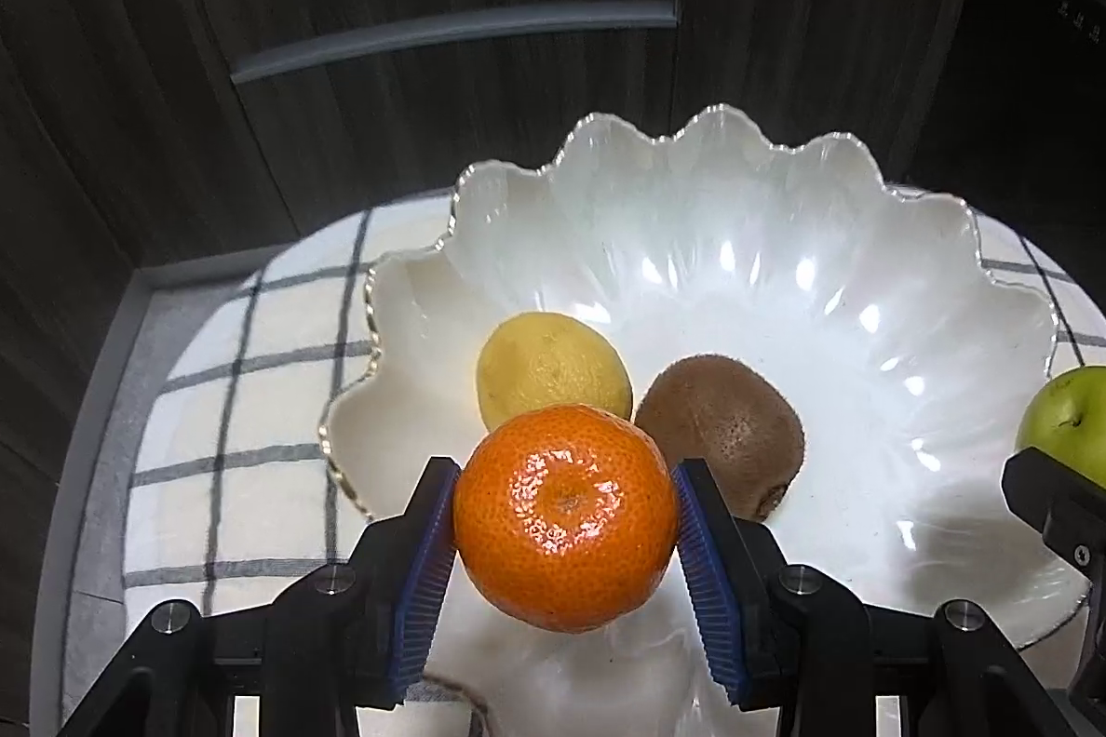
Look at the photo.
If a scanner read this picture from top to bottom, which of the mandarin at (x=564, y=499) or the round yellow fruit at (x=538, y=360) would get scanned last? the mandarin
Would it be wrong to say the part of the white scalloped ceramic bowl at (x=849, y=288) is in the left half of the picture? yes
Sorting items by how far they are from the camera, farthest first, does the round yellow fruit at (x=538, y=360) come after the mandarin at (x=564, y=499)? no
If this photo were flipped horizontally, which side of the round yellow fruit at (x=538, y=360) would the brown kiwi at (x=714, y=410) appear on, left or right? left
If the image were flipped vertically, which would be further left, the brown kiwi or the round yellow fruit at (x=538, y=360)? the round yellow fruit
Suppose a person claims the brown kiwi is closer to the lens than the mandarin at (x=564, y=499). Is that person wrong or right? wrong
